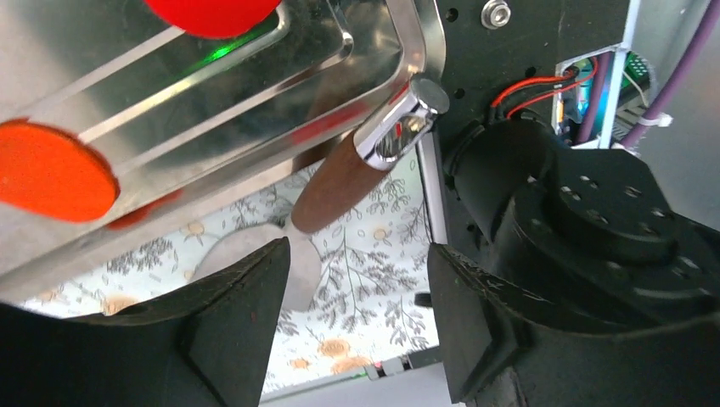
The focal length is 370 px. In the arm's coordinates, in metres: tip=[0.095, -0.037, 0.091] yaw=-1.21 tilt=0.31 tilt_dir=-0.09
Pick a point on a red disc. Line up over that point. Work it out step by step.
Red disc: pixel (213, 19)
Spot straight below the gripper: (348, 211)
Offset right in the picture ≈ -0.054 m
Offset up in the picture ≈ 0.078 m
Picture right, in the arm's axes = (cos(yaw), sin(yaw)) = (cos(-1.21), sin(-1.21)) = (0.353, -0.936)
Picture up, in the arm's axes = (-sin(yaw), cos(yaw)) = (0.936, 0.353)
Move = offset right × picture right + offset up × picture up = -0.054 × (0.353, -0.936) + 0.078 × (0.936, 0.353) = (0.054, 0.078) m
Goal = tip + move = (0.095, -0.037) + (0.054, 0.078) = (0.149, 0.041) m
Distance to move = √(0.054² + 0.078²) = 0.095 m
Lined up before moving (within 0.02 m)? 0.095 ≥ 0.02, so no
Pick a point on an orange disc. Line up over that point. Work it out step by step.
Orange disc: pixel (59, 182)
Spot straight below the gripper: (348, 211)
Offset right in the picture ≈ -0.153 m
Offset up in the picture ≈ 0.000 m
Picture right, in the arm's axes = (cos(yaw), sin(yaw)) = (cos(-1.21), sin(-1.21)) = (0.353, -0.936)
Picture up, in the arm's axes = (-sin(yaw), cos(yaw)) = (0.936, 0.353)
Move = offset right × picture right + offset up × picture up = -0.153 × (0.353, -0.936) + 0.000 × (0.936, 0.353) = (-0.054, 0.143) m
Goal = tip + move = (0.095, -0.037) + (-0.054, 0.143) = (0.041, 0.106) m
Distance to move = √((-0.054)² + 0.143²) = 0.153 m
Lined up before moving (within 0.02 m)? 0.153 ≥ 0.02, so no
